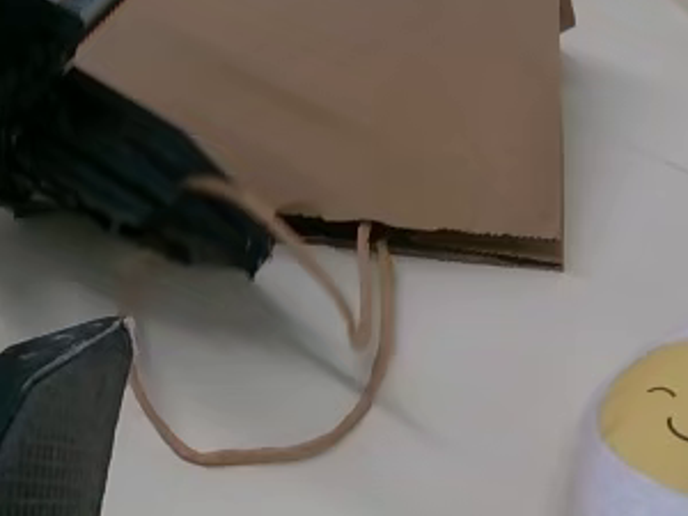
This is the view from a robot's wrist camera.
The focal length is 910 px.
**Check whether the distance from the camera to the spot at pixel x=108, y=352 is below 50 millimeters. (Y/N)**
N

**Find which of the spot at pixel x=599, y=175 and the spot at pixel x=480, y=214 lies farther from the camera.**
the spot at pixel x=599, y=175

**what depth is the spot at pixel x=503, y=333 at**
roughly 289 millimeters

